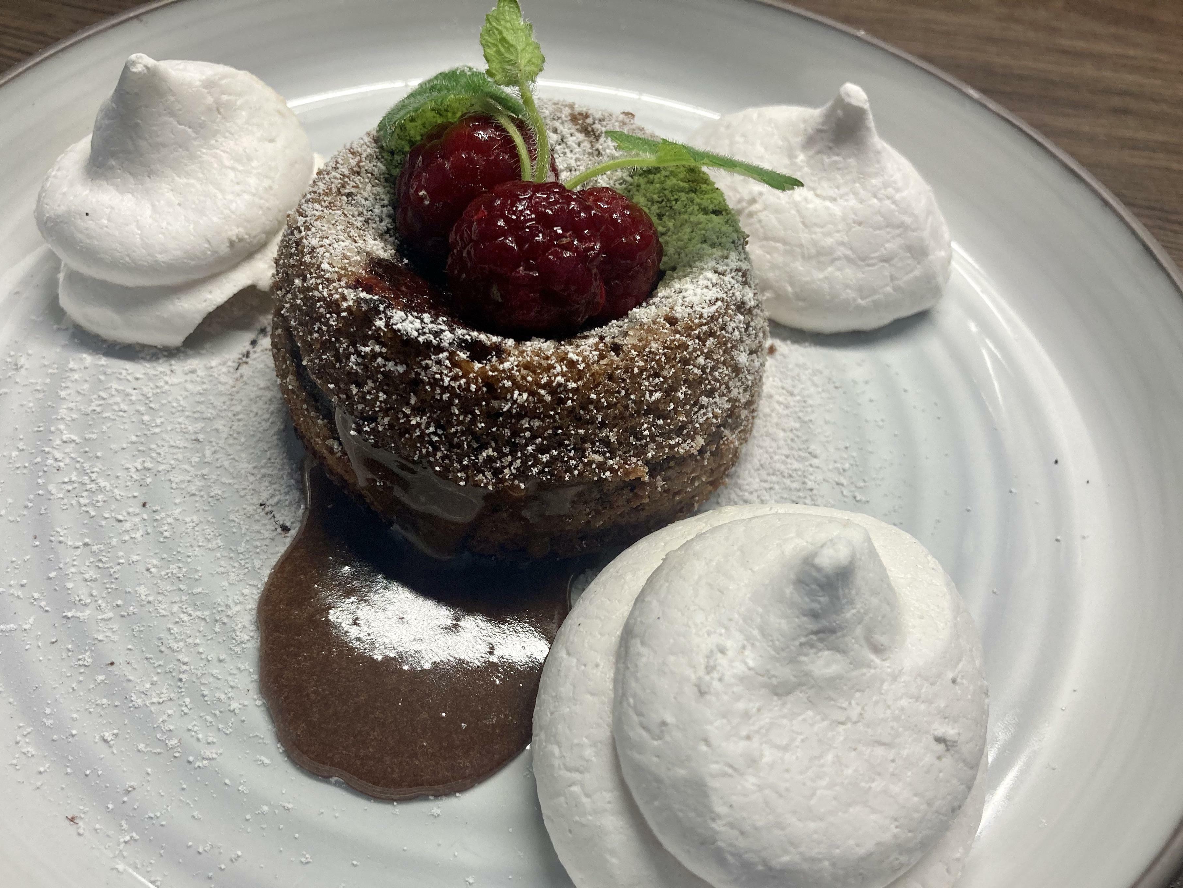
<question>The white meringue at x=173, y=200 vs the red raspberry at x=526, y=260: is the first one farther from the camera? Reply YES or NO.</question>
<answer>YES</answer>
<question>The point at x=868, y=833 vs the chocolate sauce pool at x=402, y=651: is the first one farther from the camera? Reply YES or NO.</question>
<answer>NO</answer>
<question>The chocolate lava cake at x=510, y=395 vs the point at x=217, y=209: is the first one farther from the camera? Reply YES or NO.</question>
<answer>NO</answer>
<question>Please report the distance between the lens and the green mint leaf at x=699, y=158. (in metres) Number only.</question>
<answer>0.192</answer>
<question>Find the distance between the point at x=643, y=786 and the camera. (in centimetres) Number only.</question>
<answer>17.2</answer>
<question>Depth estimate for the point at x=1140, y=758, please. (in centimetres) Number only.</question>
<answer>19.8</answer>
